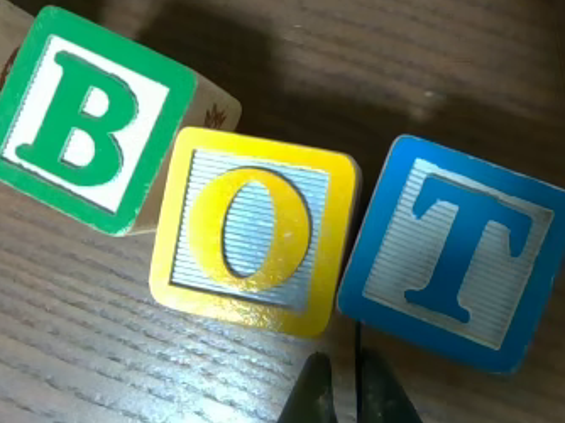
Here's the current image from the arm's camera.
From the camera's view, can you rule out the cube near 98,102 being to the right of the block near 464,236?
yes
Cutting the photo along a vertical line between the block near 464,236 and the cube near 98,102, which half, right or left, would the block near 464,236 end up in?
right
